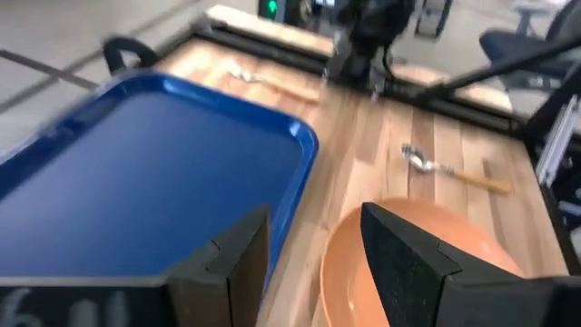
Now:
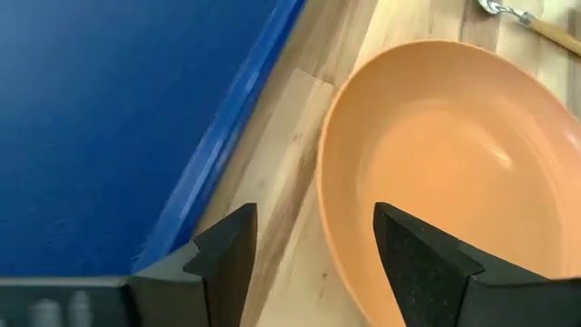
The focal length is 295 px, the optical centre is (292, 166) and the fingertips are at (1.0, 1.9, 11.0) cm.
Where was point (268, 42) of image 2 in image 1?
[289, 202]
